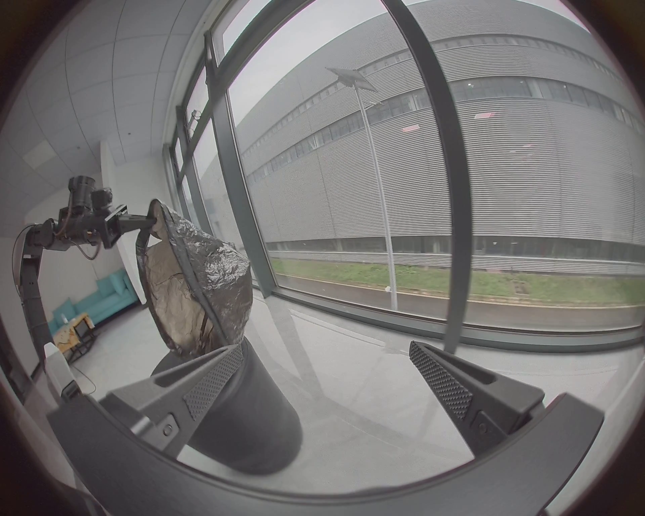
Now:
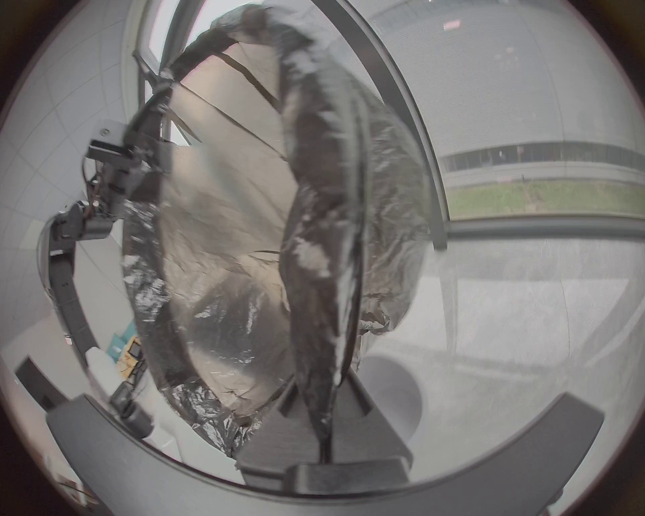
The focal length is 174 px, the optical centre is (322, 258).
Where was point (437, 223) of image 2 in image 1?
[447, 332]
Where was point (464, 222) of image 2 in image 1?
[468, 333]
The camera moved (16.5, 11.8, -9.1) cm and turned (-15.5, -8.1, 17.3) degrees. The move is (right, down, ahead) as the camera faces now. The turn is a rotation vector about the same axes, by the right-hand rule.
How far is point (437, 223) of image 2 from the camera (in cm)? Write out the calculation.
In image 1: (447, 332)
Lens distortion: too large to triangulate
Depth by eye: about 65.2 cm
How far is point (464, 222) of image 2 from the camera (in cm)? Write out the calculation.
In image 1: (468, 333)
Lens distortion: too large to triangulate
Depth by eye: about 65.1 cm
